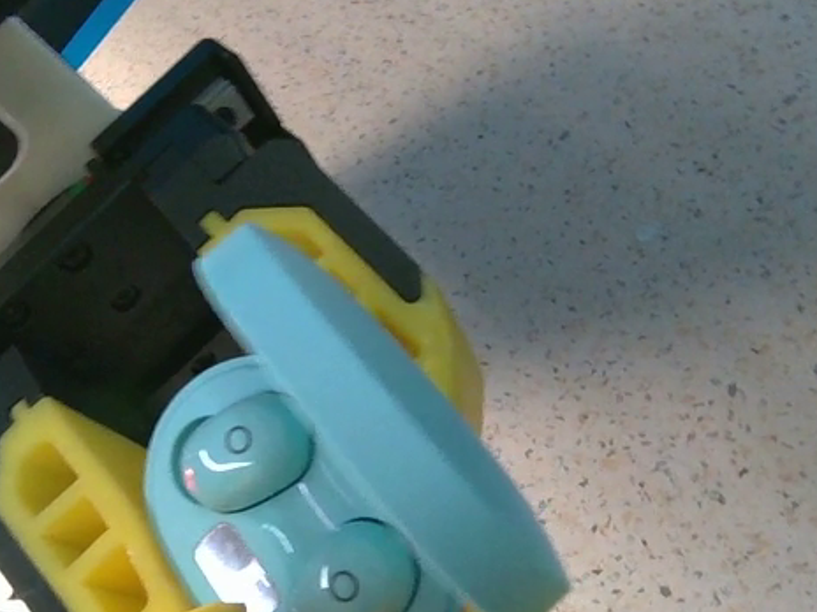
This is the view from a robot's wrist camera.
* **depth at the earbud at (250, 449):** 10 cm
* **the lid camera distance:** 7 cm
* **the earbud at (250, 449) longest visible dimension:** 2 cm
